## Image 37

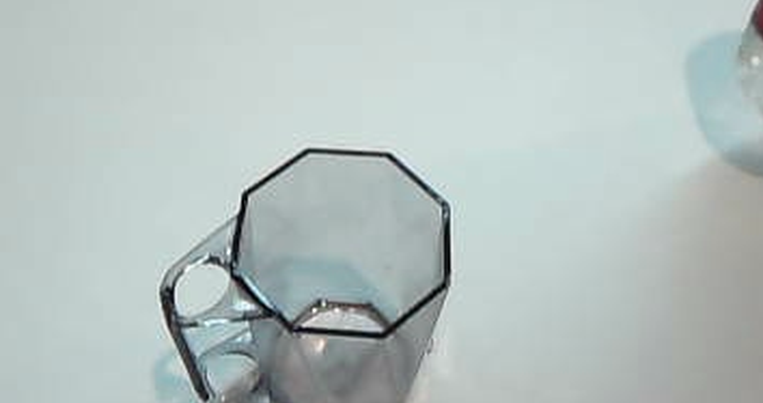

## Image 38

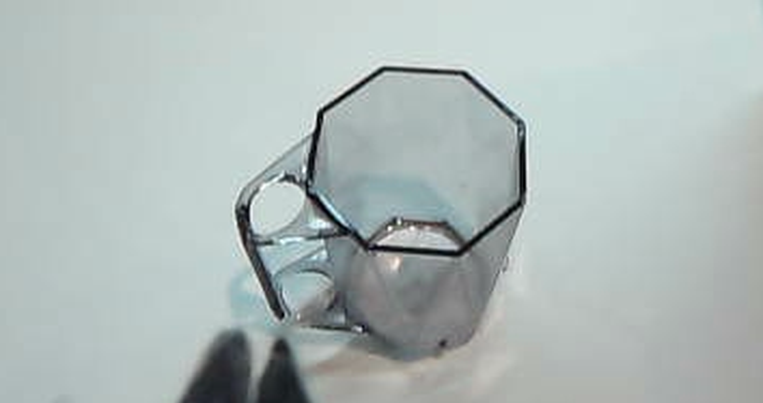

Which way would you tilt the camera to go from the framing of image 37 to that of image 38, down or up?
down
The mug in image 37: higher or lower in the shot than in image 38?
lower
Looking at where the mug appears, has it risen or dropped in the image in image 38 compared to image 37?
risen
